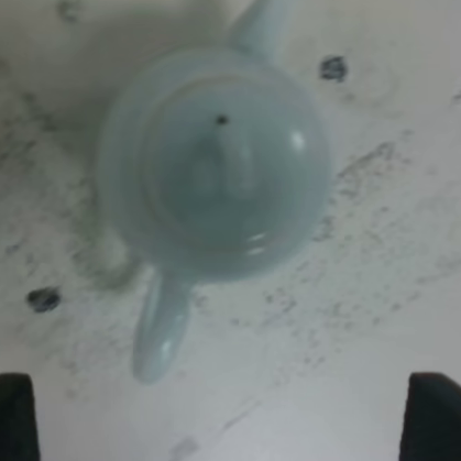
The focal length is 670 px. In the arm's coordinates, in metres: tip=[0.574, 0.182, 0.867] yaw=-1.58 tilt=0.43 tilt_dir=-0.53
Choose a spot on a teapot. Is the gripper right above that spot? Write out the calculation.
Teapot: pixel (217, 167)
Going straight down, the gripper lands at: (142, 301)
Error right in the picture ≈ 0.012 m
Error up in the picture ≈ 0.045 m
Picture right, in the arm's axes = (cos(yaw), sin(yaw)) = (cos(-1.58), sin(-1.58)) = (-0.009, -1.000)
Picture up, in the arm's axes = (-sin(yaw), cos(yaw)) = (1.000, -0.009)
Move = error right × picture right + error up × picture up = 0.012 × (-0.009, -1.000) + 0.045 × (1.000, -0.009) = (0.045, -0.012) m
Goal = tip + move = (0.574, 0.182) + (0.045, -0.012) = (0.619, 0.170) m
Distance to move = √(0.045² + (-0.012)²) = 0.047 m
Lined up (within 0.02 m)? 0.047 ≥ 0.02, so no
